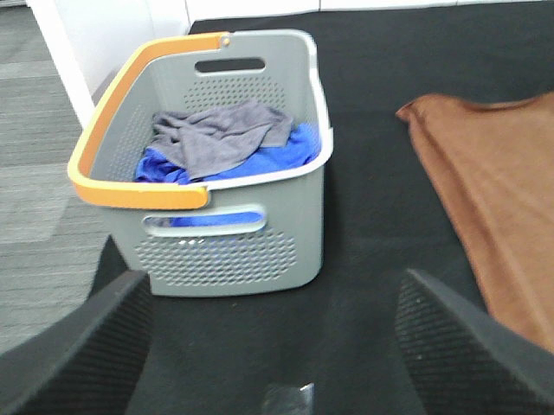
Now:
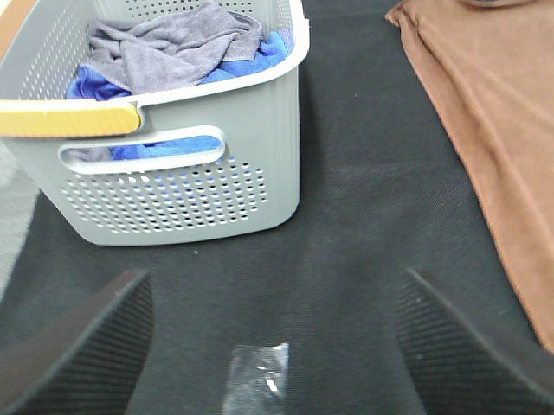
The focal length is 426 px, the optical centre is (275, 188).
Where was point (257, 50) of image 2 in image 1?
[288, 139]
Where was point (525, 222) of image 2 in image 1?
[513, 293]
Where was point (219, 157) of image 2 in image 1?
[260, 228]
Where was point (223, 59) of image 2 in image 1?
[260, 145]
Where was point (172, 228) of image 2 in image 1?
[216, 283]
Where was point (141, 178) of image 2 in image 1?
[199, 241]
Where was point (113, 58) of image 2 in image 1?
[173, 142]
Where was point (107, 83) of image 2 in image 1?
[167, 162]
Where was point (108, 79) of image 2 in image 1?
[168, 158]
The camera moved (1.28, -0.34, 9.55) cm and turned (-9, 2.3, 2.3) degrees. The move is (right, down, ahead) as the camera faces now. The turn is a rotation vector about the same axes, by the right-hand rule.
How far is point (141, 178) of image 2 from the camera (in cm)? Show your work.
In image 1: (199, 241)
Lens distortion: small
Corrected for the turn = (199, 241) rotated by (9, -2.3, -2.3) degrees = (183, 177)
Disparity in x = 183 - 141 = 42 px
Pixels from centre = 183 - 275 = -92 px
Depth = (focal length × move right - pixels from centre × move ahead) / disparity = (426 × 1.28 - (-92) × 9.55) / 42 = (545.28 - (-878.6)) / 42 = 1423.88 / 42 = 33.9 cm
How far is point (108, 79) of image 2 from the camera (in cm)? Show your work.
In image 1: (168, 158)
Lens distortion: small
Corrected for the turn = (168, 158) rotated by (9, -2.3, -2.3) degrees = (144, 94)
Disparity in x = 144 - 108 = 36 px
Pixels from centre = 144 - 275 = -131 px
Depth = (focal length × move right - pixels from centre × move ahead) / disparity = (426 × 1.28 - (-131) × 9.55) / 36 = (545.28 - (-1251.05)) / 36 = 1796.33 / 36 = 49.9 cm
